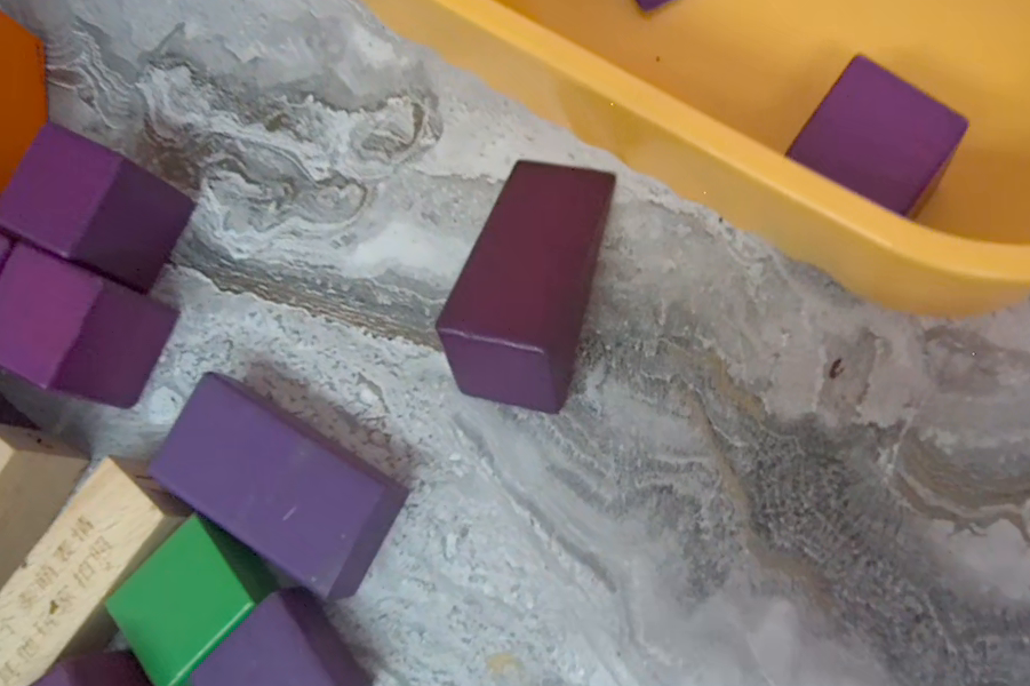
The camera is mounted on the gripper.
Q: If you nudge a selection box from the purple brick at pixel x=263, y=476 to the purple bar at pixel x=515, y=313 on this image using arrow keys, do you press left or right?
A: Right
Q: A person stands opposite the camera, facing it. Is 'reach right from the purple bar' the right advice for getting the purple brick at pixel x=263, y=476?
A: Yes
